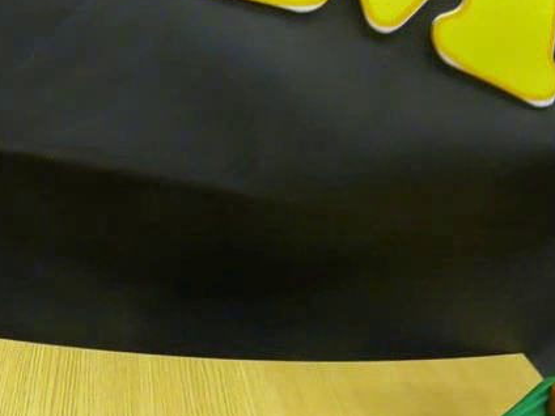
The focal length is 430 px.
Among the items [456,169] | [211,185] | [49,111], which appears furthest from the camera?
[456,169]

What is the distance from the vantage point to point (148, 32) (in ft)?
0.70

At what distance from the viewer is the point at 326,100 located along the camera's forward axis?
28.5 cm

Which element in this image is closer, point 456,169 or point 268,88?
point 268,88

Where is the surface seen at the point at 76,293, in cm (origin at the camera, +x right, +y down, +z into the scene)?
(-14.6, 7.2, 27.6)

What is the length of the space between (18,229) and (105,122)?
0.335 ft

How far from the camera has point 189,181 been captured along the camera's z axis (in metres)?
0.27

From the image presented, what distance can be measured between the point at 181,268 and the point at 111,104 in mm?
145

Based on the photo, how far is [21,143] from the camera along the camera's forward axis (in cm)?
21.4

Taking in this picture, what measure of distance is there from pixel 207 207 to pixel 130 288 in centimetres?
9.2

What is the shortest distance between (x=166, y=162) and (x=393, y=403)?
33.1 centimetres

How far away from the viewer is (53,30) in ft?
0.63

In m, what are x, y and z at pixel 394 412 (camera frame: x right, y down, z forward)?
(0.130, 0.213, 0.355)

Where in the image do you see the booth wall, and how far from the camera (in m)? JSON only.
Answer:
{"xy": [34, 168], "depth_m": 0.224}

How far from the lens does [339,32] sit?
0.26 m

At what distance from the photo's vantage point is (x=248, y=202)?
0.963ft

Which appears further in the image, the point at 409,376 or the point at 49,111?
the point at 409,376

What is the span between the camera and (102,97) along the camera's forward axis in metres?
0.22
